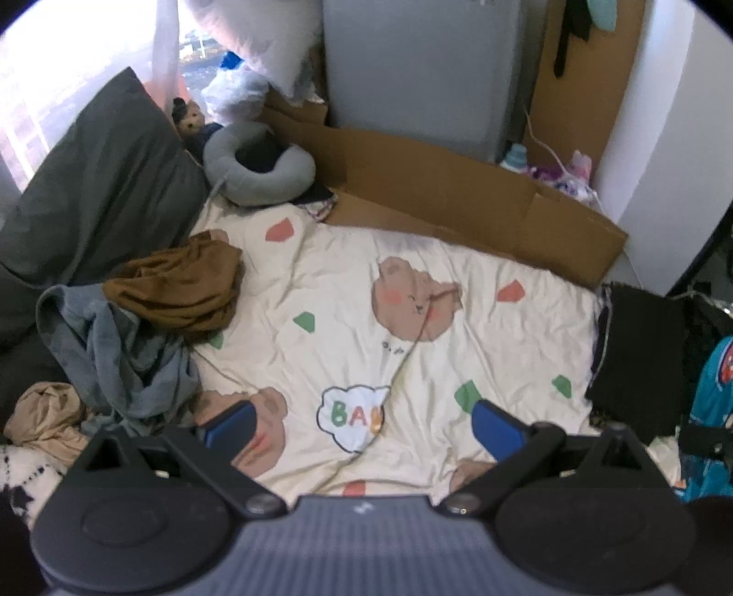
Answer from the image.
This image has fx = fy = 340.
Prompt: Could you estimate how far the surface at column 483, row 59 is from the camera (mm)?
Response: 520

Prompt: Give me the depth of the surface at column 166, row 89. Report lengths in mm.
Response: 585

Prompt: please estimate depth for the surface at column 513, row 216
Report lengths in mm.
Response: 706

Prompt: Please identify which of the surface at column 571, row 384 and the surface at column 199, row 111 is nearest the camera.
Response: surface at column 571, row 384

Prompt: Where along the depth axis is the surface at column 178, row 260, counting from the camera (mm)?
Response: 663

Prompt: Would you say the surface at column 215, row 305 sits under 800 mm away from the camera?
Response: Yes.

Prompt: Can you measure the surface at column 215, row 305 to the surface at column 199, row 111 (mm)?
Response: 561

